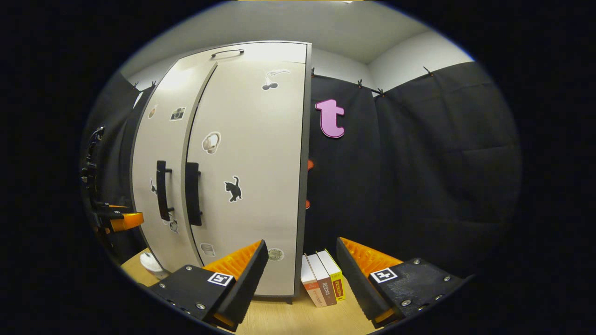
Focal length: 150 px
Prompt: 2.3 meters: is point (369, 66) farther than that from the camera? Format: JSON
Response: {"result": false}

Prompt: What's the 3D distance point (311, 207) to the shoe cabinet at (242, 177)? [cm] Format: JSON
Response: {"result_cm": 62.8}

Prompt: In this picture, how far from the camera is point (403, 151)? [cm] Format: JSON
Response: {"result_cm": 79.3}

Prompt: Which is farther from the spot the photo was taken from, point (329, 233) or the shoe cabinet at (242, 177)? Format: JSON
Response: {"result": "point (329, 233)"}

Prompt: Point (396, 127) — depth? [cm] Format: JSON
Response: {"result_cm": 85.5}

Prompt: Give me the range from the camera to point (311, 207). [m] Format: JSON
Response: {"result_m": 0.766}

